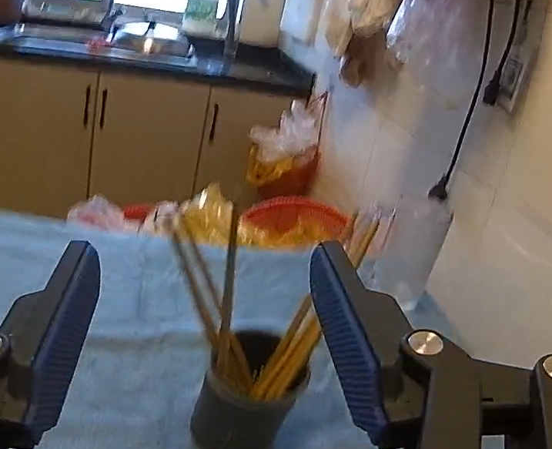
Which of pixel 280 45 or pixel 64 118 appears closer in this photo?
pixel 64 118

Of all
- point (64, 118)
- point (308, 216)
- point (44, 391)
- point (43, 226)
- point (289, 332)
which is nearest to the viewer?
point (44, 391)

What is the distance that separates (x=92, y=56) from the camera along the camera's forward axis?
134.4cm

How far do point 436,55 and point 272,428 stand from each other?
66.7 centimetres

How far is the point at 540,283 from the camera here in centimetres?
62.2

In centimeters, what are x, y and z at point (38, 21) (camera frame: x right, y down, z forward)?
(-98.8, -82.8, 167.2)

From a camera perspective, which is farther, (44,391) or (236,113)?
(236,113)

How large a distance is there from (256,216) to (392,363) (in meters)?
1.053

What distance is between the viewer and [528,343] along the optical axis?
24.68 inches

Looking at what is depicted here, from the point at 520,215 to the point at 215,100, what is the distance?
1.094 metres

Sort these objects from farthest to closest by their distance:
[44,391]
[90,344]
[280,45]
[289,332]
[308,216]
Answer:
[280,45] → [308,216] → [90,344] → [289,332] → [44,391]

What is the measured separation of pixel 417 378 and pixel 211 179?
1.587m

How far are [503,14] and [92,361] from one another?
78.5cm

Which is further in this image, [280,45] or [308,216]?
[280,45]

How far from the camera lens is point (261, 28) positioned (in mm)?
1913

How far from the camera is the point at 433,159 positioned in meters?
0.902

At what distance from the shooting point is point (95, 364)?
437 millimetres

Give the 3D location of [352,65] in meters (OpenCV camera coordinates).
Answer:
(0.204, -0.396, 1.155)

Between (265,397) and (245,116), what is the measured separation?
1.292 m

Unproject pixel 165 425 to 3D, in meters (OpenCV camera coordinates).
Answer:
(-0.093, 0.187, 0.399)

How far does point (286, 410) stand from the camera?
0.361m

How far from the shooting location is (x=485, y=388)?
0.274 ft

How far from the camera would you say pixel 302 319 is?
0.391 m
